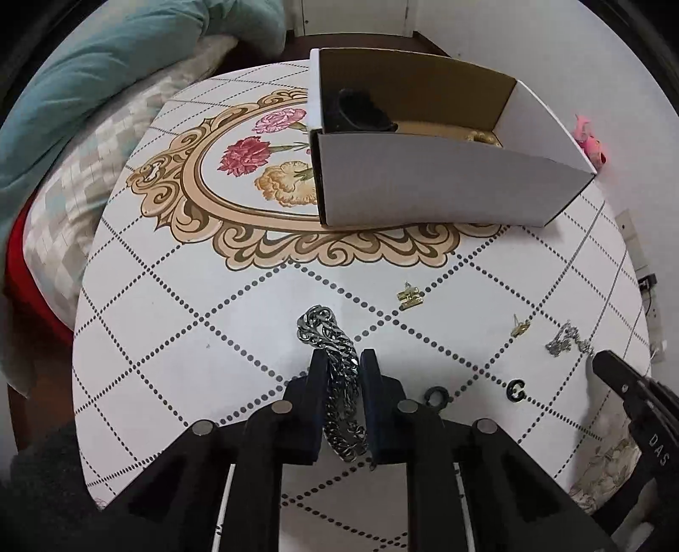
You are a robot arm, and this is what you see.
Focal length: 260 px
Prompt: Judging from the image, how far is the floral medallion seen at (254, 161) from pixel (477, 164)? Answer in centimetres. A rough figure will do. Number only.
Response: 16

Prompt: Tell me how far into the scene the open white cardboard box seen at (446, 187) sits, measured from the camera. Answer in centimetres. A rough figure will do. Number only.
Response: 12

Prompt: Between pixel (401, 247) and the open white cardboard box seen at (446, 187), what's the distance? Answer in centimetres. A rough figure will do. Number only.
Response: 5

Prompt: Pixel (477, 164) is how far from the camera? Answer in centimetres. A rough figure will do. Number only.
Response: 11

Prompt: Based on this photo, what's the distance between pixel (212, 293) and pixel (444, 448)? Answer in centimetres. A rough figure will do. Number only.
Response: 14

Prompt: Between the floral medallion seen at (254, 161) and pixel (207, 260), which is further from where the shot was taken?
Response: floral medallion seen at (254, 161)

